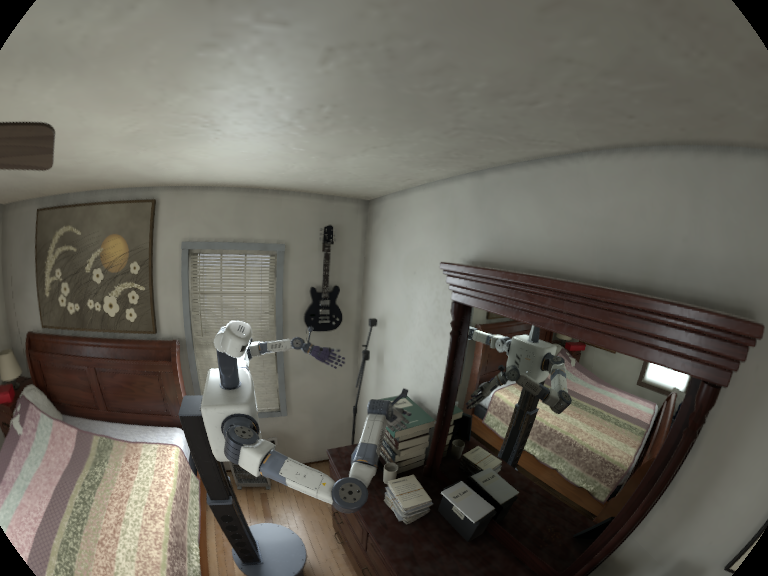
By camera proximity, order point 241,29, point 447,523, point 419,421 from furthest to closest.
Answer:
1. point 419,421
2. point 447,523
3. point 241,29

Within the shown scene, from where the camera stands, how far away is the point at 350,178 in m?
1.34

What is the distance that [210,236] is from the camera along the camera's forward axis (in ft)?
4.96

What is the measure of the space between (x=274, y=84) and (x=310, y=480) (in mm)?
968

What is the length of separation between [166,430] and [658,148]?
2.75 metres

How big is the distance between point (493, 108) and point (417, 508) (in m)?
1.35

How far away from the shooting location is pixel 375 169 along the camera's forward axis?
1.15m

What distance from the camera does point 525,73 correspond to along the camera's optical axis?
34.5cm

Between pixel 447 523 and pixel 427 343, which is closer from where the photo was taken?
pixel 447 523

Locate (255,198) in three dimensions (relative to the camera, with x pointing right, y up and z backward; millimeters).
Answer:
(-854, 595, -1606)

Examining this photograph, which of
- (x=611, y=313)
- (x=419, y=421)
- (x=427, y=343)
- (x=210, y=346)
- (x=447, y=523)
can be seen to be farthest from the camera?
(x=210, y=346)

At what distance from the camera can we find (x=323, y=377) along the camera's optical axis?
2037mm

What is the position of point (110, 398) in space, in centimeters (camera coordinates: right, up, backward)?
(-198.3, -80.1, -113.4)

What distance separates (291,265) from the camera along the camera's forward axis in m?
1.80

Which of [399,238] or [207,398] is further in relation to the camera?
[399,238]

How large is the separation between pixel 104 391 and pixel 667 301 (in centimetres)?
281.3

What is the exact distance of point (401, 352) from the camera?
60.62 inches

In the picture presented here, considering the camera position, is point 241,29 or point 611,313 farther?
point 611,313

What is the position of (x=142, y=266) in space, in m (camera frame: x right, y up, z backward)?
(-1.579, 0.141, -1.283)

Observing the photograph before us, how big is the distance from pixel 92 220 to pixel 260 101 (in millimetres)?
1730

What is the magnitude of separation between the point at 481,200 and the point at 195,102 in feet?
3.36

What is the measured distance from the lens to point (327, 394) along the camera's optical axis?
2.08 meters

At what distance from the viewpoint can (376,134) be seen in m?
0.76
